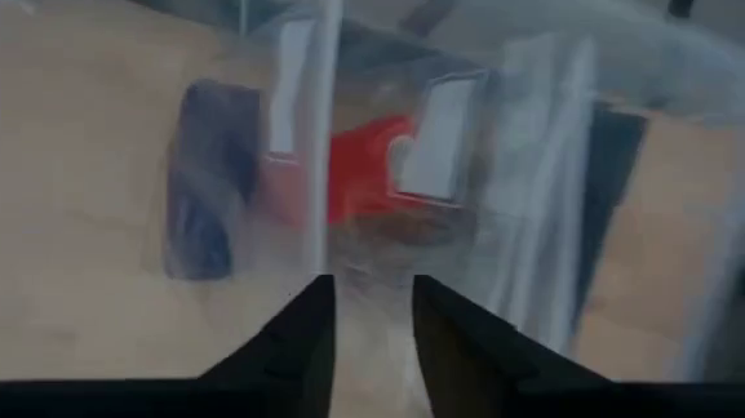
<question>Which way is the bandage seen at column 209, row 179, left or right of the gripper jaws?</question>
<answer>Left</answer>
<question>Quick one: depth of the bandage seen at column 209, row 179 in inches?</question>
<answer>Approx. 10.2 inches</answer>
